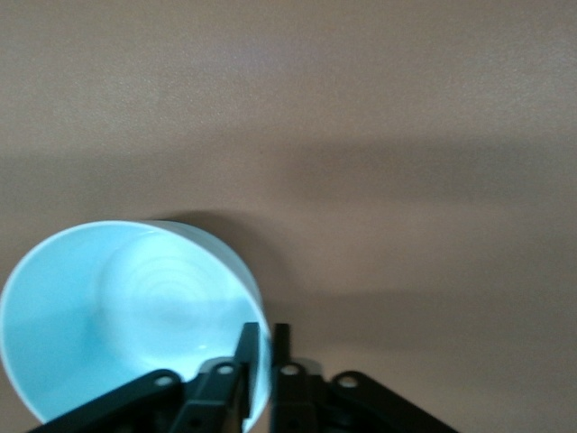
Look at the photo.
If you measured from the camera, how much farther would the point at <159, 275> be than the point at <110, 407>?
By about 85 millimeters.
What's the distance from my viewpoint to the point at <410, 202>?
Approximately 169 millimeters.
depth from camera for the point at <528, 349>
Looks like 183 millimeters.
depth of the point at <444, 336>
I'd say 184 millimeters.
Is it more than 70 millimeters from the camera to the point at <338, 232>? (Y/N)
Y.
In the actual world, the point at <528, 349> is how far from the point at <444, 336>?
The distance is about 45 millimeters.
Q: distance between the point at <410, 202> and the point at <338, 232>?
I get 38 millimeters.
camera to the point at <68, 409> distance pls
Depth: 159 millimeters.
